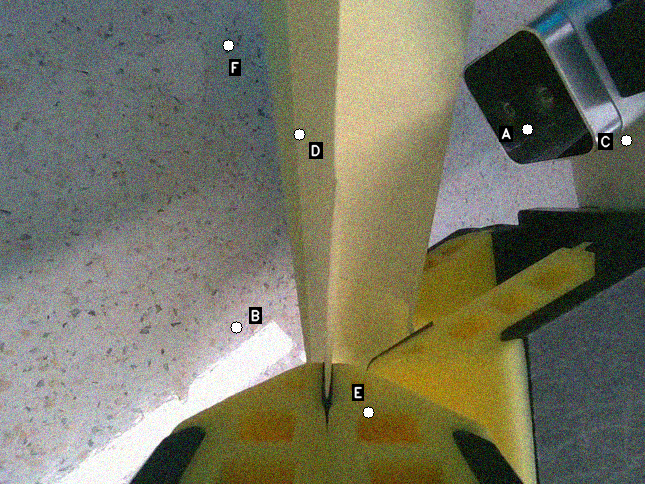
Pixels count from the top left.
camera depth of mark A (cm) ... 12.9
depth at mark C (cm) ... 11.8
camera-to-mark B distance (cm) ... 18.4
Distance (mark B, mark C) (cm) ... 16.4
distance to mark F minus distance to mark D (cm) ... 7.3
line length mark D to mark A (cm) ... 7.8
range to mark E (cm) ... 6.9
